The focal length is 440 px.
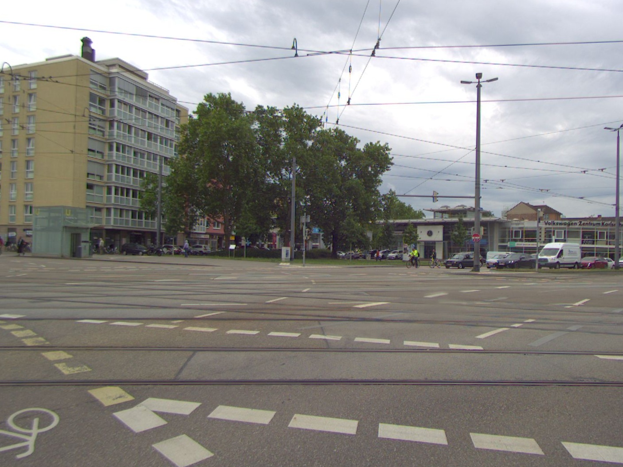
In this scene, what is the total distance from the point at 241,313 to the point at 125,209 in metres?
56.1

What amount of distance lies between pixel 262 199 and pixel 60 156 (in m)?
24.9

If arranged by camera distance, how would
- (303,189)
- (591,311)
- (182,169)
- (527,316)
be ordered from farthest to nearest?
(303,189)
(182,169)
(591,311)
(527,316)

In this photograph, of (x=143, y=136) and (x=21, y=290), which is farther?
(x=143, y=136)

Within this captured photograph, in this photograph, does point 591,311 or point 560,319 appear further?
point 591,311

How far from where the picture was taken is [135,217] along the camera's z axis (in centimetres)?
6075

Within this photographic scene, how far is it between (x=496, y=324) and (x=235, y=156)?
148ft

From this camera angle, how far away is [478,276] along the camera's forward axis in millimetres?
22299

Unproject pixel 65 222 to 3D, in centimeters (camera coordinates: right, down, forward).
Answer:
(-2097, -88, 3824)

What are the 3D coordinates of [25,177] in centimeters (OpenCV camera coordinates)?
(-3574, -667, 5623)

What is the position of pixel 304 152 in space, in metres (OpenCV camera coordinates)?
(-0.76, -9.74, 54.76)

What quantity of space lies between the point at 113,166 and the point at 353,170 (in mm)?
32095

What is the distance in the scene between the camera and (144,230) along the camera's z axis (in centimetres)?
6417

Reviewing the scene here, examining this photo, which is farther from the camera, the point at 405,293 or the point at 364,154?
the point at 364,154

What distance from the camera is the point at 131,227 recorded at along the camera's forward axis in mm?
61902

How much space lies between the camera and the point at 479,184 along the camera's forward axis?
104ft

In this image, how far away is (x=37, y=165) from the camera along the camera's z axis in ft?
182

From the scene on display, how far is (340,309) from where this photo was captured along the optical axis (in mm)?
9449

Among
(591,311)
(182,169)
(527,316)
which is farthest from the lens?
(182,169)

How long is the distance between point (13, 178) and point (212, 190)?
2618 centimetres

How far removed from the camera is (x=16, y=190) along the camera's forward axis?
186ft

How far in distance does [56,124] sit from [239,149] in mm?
22743

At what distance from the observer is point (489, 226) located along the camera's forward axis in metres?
78.2
